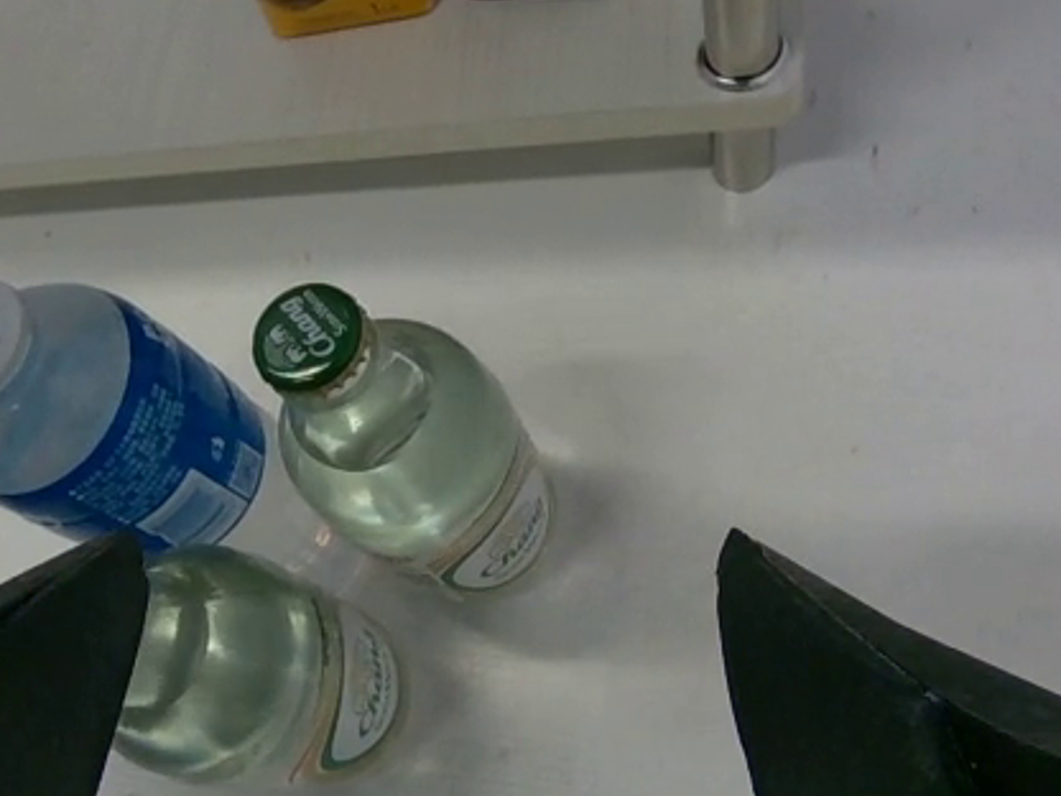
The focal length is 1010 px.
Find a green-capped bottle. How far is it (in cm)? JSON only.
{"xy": [404, 442], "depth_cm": 24.9}
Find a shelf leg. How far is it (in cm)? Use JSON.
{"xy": [728, 36], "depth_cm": 32.3}
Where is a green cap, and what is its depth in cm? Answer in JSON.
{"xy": [307, 335], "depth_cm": 22.6}
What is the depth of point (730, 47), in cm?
32.6
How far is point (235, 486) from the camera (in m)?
0.288
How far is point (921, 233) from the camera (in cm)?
37.2
